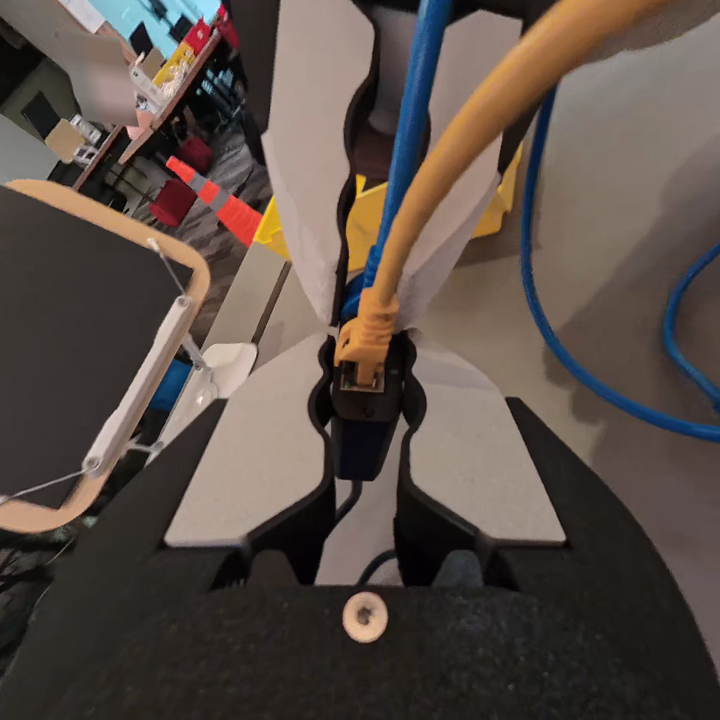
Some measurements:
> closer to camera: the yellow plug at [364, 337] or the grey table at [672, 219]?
yellow plug
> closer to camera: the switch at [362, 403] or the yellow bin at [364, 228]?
switch
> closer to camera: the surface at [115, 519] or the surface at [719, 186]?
surface at [115, 519]
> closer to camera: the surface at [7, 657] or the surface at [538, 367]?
surface at [538, 367]
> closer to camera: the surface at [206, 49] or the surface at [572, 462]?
surface at [572, 462]
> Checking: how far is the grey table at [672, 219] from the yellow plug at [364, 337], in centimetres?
30.3
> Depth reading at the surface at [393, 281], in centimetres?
8.3
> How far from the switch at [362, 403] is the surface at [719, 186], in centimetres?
32.5
